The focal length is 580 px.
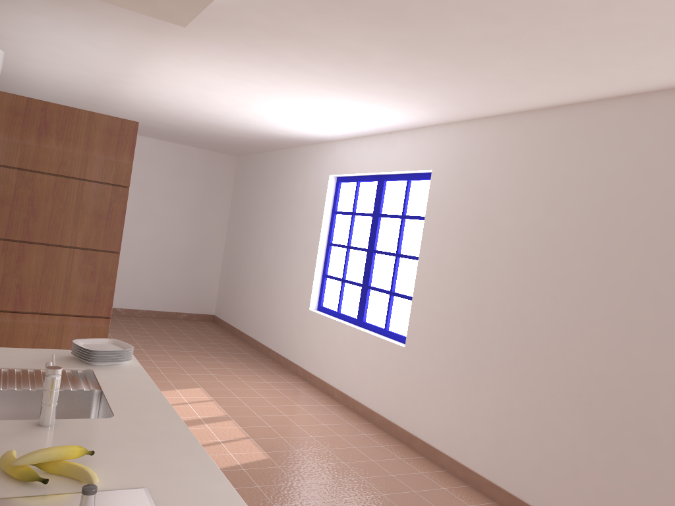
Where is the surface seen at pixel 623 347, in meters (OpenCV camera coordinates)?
(1.50, 0.50, 3.06)

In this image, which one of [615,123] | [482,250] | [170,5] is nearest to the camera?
[170,5]

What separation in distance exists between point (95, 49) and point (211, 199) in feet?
15.4

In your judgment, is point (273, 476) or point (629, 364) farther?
point (273, 476)

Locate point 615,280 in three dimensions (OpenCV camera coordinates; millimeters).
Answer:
(1497, 147, 3149)

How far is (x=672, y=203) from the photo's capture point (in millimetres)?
2932

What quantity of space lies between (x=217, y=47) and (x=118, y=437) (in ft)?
8.12

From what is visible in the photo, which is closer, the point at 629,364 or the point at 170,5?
the point at 170,5

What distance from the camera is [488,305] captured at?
155 inches

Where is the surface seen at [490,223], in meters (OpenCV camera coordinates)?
(1.05, -0.20, 4.02)

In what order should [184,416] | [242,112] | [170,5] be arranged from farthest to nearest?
[242,112] → [184,416] → [170,5]

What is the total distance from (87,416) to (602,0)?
2448mm

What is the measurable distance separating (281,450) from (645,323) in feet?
7.88

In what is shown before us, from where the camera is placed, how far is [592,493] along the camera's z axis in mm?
3115

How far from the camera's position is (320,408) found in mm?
5093

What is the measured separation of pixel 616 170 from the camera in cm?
323

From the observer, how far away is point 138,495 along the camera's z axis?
4.52ft

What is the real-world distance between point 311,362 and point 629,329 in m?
3.51

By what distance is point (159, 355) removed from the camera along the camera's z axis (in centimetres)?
615

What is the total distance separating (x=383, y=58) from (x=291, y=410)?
3.01 meters

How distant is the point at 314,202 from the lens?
6.35m

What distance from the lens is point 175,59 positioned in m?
3.87

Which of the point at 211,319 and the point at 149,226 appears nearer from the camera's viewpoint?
the point at 149,226
